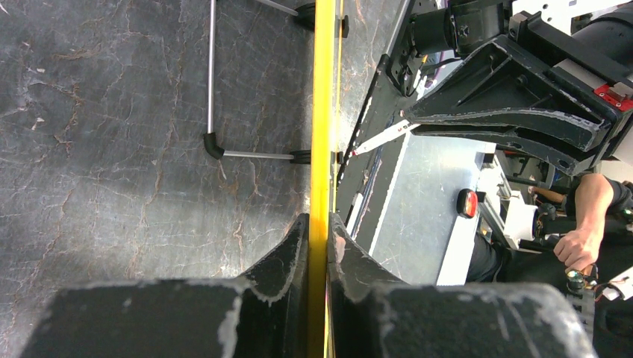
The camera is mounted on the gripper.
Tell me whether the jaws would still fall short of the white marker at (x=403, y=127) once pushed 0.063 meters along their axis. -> yep
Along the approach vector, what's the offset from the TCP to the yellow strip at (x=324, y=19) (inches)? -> 0.8
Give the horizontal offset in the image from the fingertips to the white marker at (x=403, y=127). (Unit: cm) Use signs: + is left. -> -6.8
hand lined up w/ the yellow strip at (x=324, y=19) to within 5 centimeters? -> nope
